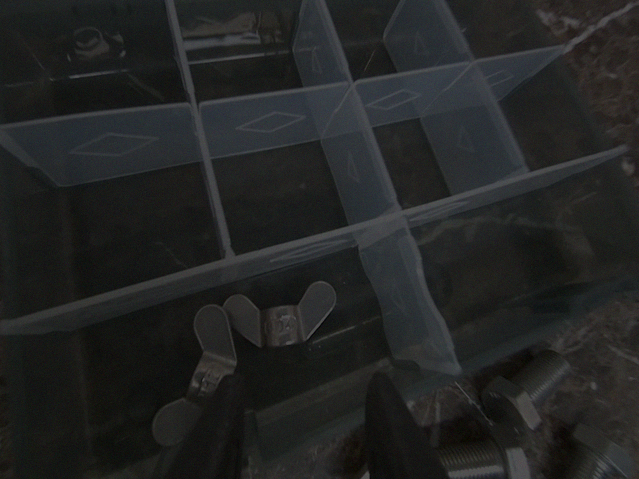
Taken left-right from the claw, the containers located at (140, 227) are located 83 millimeters to the left.
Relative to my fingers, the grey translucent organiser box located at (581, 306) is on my right.
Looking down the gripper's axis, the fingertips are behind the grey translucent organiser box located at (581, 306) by 62 millimeters.
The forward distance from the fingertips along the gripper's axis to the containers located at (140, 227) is 92 millimeters.
